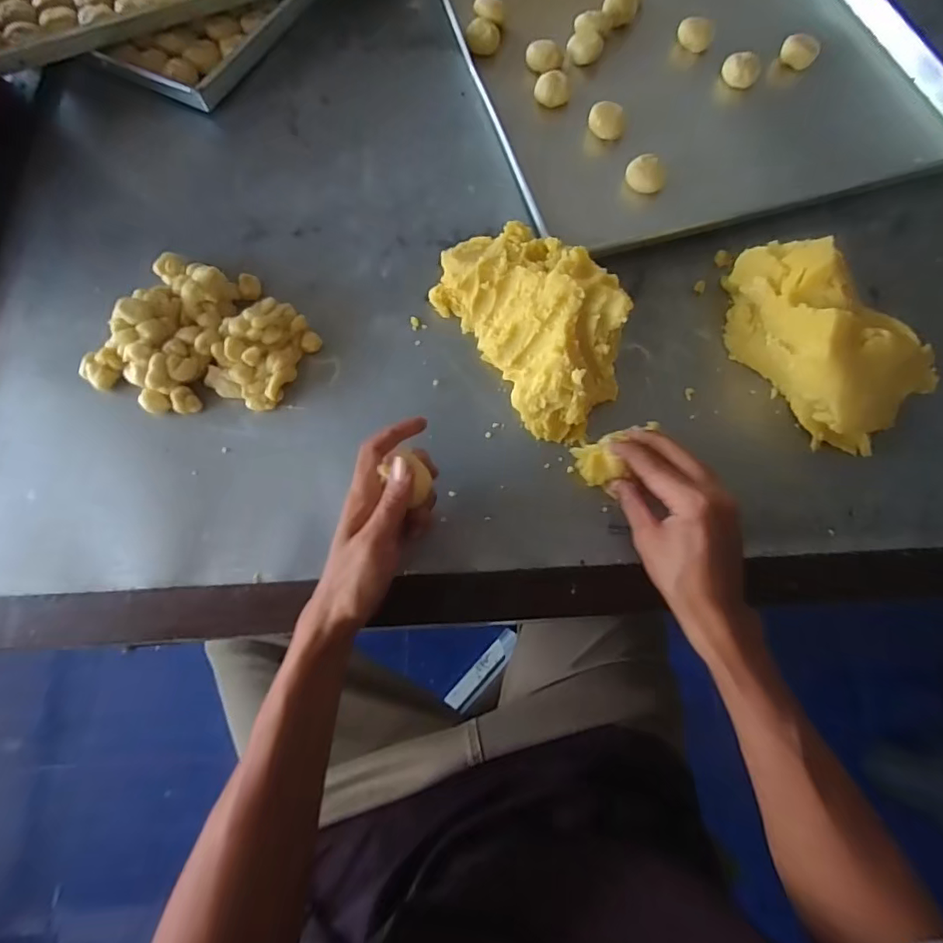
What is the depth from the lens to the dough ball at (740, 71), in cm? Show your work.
Edge pixels: (720, 71), (761, 71)
True span across the line of sight ≈ 4.7 cm
Span in pixels = 761 - 720 = 41 px
Focal length ≈ 530 px
Depth = focal length * true span / span in pixels = 530 * 4.7 / 41 = 60.8 cm
